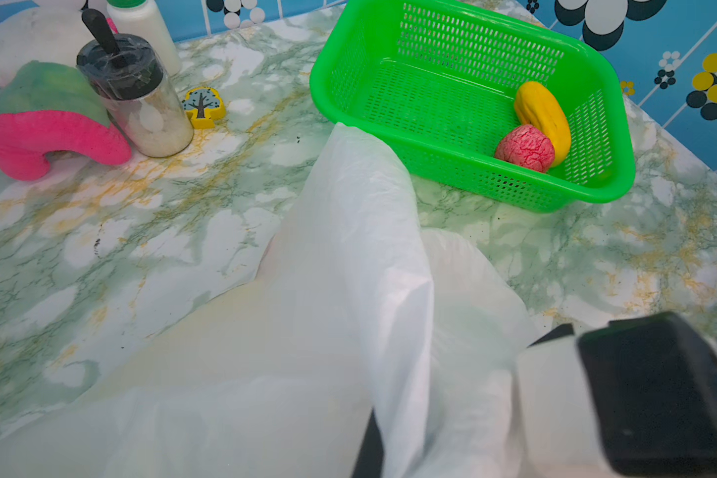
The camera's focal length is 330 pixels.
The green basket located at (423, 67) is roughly 25.0 cm across.
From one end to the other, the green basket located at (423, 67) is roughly 37.4 cm.
